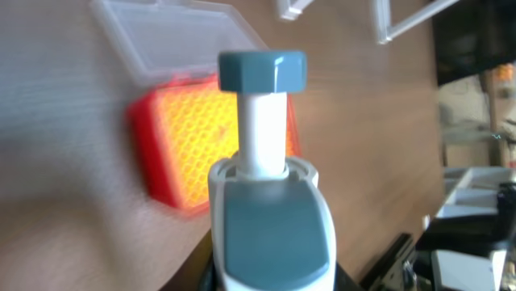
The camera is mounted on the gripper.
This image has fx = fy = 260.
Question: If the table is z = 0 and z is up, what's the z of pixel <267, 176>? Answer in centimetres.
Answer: 16.5

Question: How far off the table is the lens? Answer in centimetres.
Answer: 22.1

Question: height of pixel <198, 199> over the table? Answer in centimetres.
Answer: 5.4

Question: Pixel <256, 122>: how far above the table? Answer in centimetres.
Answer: 16.9

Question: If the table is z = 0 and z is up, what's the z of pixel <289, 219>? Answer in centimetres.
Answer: 17.7

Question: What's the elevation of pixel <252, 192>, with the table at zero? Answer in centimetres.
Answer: 16.6

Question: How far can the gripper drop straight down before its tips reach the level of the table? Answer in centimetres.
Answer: 14.8

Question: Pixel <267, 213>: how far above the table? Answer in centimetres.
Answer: 17.2

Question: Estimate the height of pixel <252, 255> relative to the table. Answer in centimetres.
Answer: 17.6

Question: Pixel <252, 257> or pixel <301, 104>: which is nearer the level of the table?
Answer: pixel <301, 104>

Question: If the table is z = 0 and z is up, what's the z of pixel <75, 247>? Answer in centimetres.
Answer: 0.0

